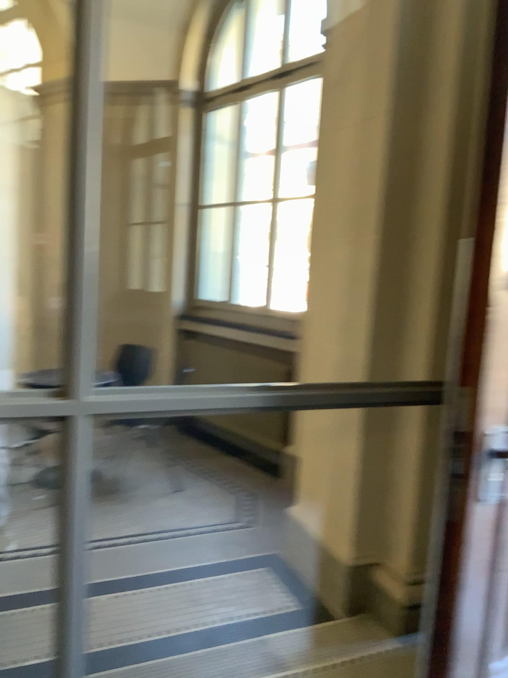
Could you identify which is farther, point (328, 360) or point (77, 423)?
point (328, 360)

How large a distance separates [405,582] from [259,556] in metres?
0.82

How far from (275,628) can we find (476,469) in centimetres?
137

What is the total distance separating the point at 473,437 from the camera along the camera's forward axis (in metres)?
1.55

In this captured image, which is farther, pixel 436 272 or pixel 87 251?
pixel 436 272

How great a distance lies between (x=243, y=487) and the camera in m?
3.98

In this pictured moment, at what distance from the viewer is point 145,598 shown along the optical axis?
102 inches

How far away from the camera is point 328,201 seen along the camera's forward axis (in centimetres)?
283

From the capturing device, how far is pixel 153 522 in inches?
131

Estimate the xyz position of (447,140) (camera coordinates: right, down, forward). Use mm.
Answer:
(807, -825, 2395)

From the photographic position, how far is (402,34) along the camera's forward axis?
236 cm

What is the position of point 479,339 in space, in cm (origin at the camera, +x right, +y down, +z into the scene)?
(60, 1, 152)

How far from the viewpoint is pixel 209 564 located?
9.61 ft

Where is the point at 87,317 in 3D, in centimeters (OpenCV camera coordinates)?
(-42, -5, 142)

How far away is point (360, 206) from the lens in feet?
8.54

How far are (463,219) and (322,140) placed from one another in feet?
2.80

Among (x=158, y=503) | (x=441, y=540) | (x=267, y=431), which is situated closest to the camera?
(x=441, y=540)

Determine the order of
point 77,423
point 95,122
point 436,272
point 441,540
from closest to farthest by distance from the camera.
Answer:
point 95,122 → point 77,423 → point 441,540 → point 436,272

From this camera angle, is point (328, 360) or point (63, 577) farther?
point (328, 360)

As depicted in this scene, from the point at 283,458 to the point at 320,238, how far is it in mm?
2097

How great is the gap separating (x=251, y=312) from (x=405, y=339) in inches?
92.6

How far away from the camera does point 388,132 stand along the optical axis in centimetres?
240

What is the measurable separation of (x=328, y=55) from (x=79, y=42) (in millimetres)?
1760
